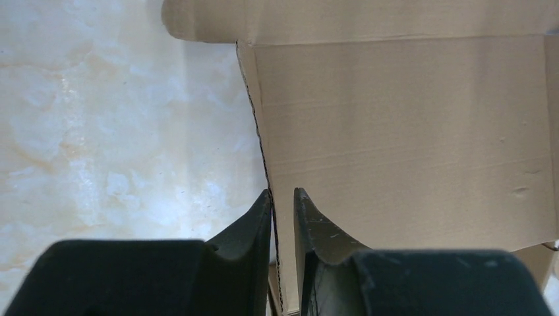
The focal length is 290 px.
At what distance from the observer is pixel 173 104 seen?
7.27 inches

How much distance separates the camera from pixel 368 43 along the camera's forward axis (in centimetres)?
20.3

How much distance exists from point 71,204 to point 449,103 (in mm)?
284

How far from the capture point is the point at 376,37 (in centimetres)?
20.3

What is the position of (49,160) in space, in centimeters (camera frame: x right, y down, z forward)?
(-14.7, 0.1, 17.7)

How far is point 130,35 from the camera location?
165 millimetres

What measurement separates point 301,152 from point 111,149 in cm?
12.5

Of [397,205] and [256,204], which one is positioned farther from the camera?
[397,205]

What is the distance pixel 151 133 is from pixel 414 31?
199 mm

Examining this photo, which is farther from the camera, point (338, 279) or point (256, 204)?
point (256, 204)

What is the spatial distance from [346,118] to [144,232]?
6.70 inches

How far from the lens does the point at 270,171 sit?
19.4cm

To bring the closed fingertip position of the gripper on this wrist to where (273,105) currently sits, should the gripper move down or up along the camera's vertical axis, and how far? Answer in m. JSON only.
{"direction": "up", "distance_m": 0.054}

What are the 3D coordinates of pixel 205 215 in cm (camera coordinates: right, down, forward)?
(-6.0, 4.4, 21.9)

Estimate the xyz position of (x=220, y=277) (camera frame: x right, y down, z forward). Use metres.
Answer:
(-0.010, 0.019, 0.044)

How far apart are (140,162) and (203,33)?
9.5 centimetres

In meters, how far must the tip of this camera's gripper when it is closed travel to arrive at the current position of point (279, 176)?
0.046

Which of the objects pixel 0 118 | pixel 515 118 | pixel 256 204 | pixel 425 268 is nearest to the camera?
pixel 425 268

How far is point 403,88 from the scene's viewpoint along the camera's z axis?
0.212 metres

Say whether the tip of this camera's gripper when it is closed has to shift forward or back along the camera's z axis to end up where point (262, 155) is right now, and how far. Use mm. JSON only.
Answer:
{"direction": "forward", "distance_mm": 64}

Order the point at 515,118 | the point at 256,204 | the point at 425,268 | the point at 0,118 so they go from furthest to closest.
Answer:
the point at 515,118 > the point at 0,118 > the point at 256,204 > the point at 425,268

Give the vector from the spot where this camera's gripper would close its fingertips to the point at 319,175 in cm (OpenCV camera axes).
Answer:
(2.5, -0.7, 5.3)

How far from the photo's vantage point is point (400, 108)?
0.213 m

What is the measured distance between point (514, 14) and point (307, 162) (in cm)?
20.6

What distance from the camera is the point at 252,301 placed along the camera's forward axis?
0.203ft

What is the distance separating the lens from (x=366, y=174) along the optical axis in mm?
210
